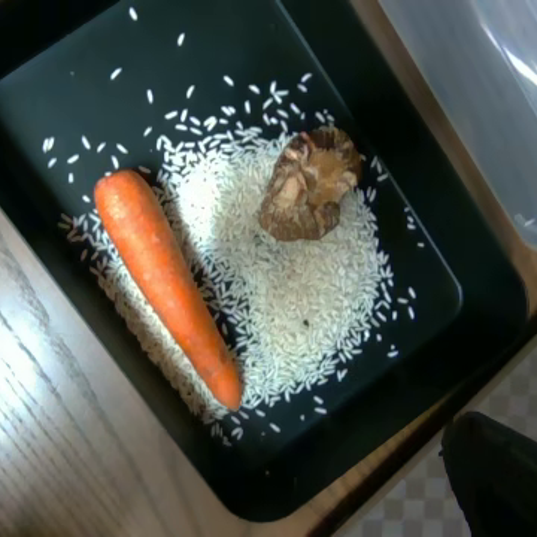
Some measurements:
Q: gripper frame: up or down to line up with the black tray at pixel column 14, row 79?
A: up
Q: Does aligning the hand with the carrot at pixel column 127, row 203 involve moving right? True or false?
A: false
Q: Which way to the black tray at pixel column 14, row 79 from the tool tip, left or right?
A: left
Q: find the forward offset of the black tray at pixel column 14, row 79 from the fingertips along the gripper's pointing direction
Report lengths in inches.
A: 7.6 in
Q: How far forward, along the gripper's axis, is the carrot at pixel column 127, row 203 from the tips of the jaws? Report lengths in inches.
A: 5.7 in
